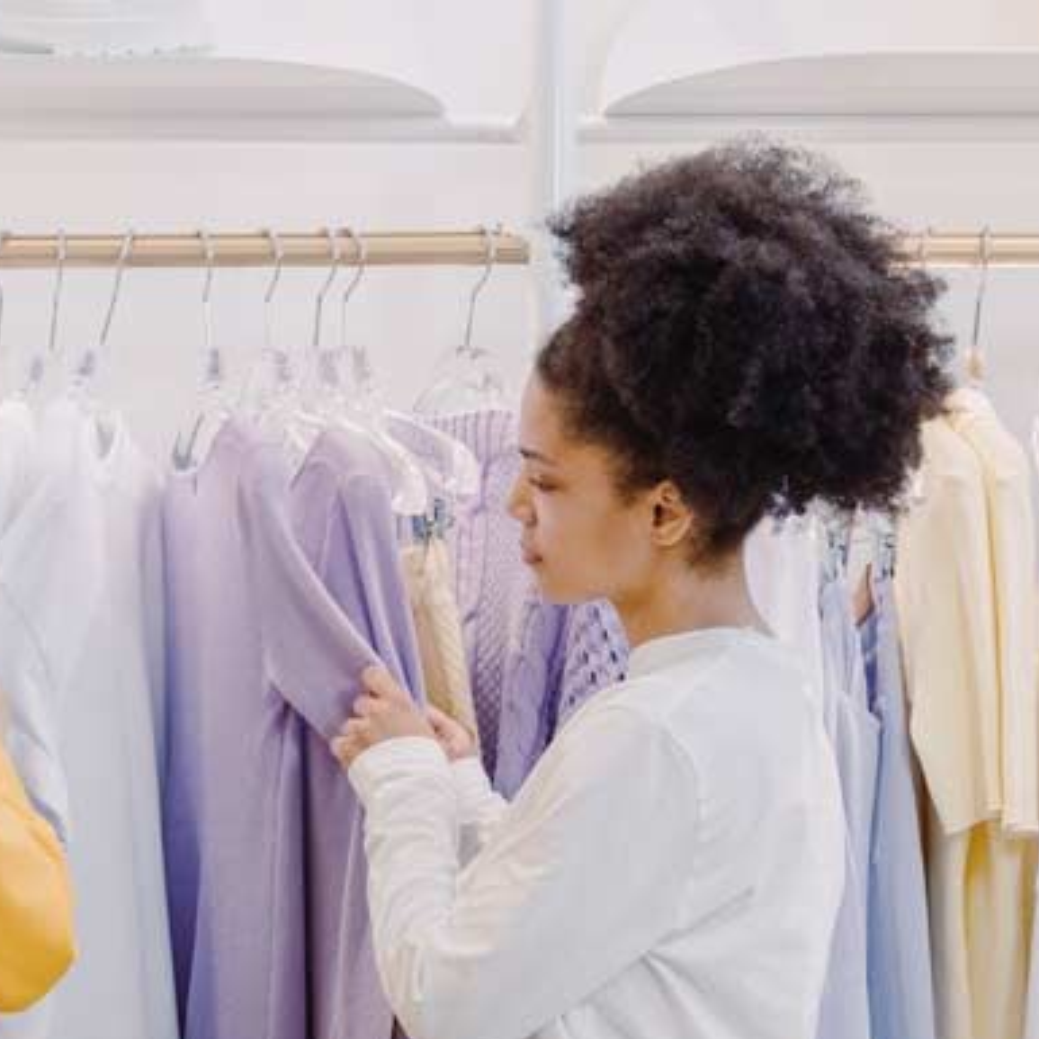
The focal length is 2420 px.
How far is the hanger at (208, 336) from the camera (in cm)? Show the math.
Endpoints: (221, 233), (191, 467)
Real size ≈ 24.8 cm
Apparent size = √((221 − 191)² + (467 − 233)²) = 236 px
Depth = focal length × real size ÷ apparent size = 2420 × 24.8 ÷ 236 = 254.3 cm
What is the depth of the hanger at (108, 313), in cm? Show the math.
Endpoints: (131, 231), (81, 396)
Real size ≈ 17.8 cm
Apparent size = √((131 − 81)² + (396 − 231)²) = 172 px
Depth = focal length × real size ÷ apparent size = 2420 × 17.8 ÷ 172 = 250.4 cm
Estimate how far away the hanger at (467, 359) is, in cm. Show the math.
Endpoints: (515, 235), (445, 420)
Real size ≈ 20.5 cm
Apparent size = √((515 − 445)² + (420 − 235)²) = 198 px
Depth = focal length × real size ÷ apparent size = 2420 × 20.5 ÷ 198 = 250.6 cm
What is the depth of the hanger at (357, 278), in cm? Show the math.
Endpoints: (353, 235), (358, 400)
Real size ≈ 17.0 cm
Apparent size = √((358 − 353)² + (400 − 235)²) = 165 px
Depth = focal length × real size ÷ apparent size = 2420 × 17.0 ÷ 165 = 249.3 cm
